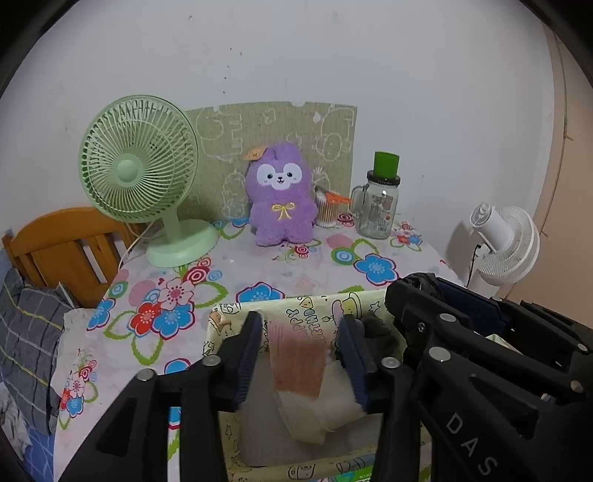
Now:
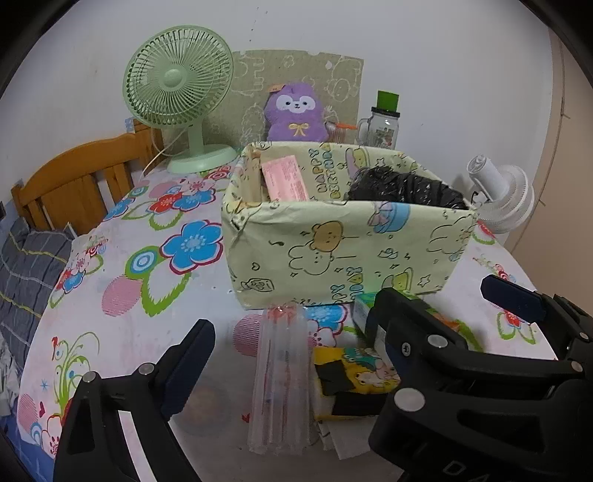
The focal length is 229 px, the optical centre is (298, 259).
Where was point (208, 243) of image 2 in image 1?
hidden
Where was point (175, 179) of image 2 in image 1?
[154, 277]
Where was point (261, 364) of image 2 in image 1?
out of view
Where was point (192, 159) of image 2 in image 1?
[170, 248]
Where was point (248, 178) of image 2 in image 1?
hidden
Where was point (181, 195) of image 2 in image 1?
[159, 307]
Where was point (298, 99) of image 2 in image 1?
[282, 169]
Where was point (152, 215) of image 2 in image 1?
[134, 338]
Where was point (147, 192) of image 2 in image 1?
[127, 295]
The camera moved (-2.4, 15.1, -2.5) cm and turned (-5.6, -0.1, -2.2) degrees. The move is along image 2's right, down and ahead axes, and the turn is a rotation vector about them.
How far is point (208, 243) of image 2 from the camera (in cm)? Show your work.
Match in image 1: hidden, so can't triangulate
Depth ~ 25.2 cm
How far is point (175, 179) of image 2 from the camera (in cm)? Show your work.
Match in image 1: (154, 277)
Lens distortion: too large to triangulate
Depth ~ 40.1 cm
